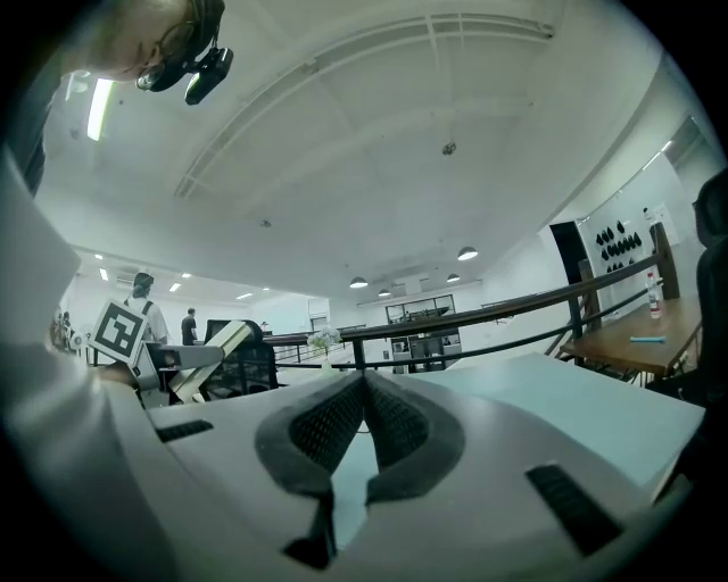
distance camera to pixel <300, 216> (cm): 300
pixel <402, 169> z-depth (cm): 238
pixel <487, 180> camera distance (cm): 244
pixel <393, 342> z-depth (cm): 712
